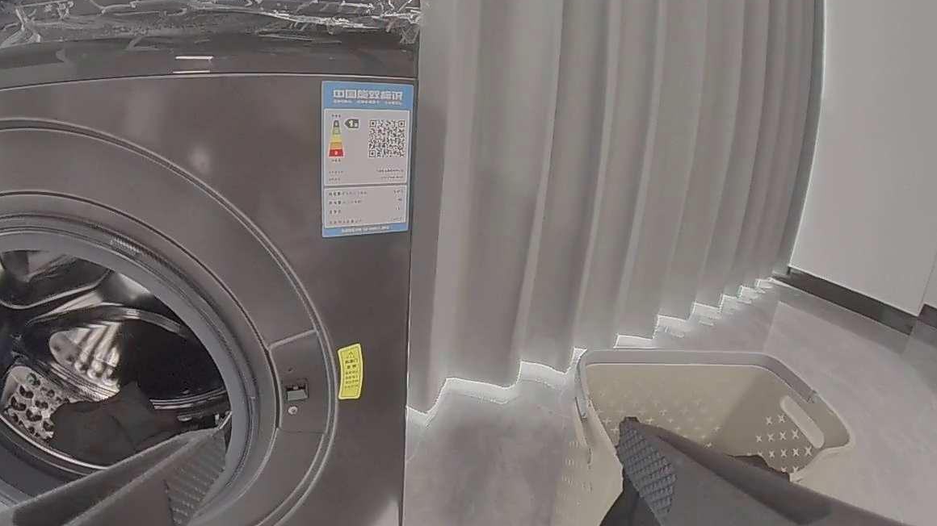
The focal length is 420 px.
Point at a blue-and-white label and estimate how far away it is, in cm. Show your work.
Position in the image: (367, 117)
Edges: (365, 233), (368, 81)
Size in the image = √((368 - 365)² + (233 - 81)²) = 152 px
Actual size ≈ 11.0 cm
Distance from the camera = focal length · actual size / size in the image = 420 · 11.0 / 152 = 30.4 cm
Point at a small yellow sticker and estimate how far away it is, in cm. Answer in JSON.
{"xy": [350, 358], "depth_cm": 33.6}
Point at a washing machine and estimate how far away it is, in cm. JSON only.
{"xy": [92, 160], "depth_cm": 23.3}
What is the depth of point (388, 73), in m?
0.285
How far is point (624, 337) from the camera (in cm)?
125.8
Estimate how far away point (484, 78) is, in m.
0.850
